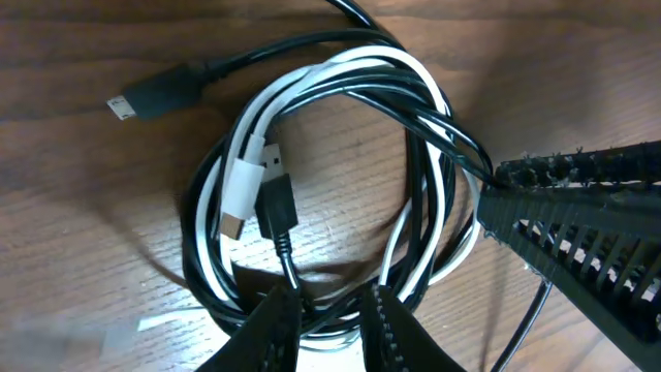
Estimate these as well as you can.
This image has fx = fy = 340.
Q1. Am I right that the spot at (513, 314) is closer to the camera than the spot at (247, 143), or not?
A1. no

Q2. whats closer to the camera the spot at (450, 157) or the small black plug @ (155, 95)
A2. the small black plug @ (155, 95)

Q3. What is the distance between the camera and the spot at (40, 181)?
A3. 0.104 metres

